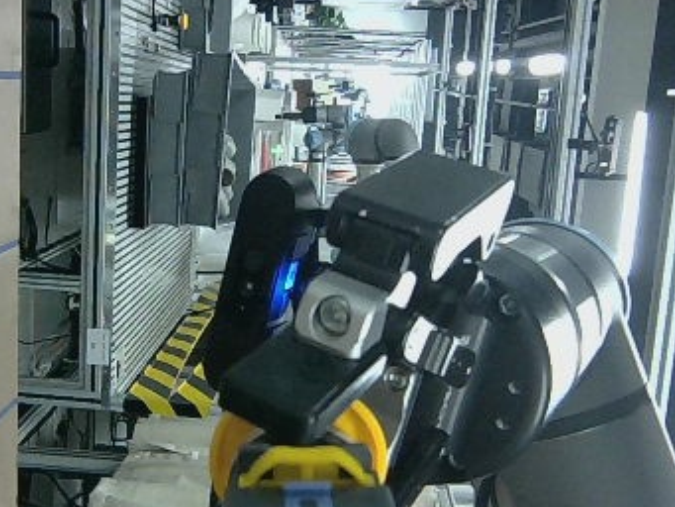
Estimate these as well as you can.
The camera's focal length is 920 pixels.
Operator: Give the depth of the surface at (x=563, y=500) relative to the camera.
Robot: about 40.1 cm
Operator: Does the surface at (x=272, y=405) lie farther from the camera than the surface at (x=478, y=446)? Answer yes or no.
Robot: no
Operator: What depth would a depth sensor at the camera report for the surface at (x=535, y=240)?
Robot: about 37.4 cm
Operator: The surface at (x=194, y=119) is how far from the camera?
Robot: about 214.2 cm
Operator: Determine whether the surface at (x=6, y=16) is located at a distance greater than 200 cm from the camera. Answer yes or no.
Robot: no
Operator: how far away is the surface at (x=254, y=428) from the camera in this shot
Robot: about 19.4 cm
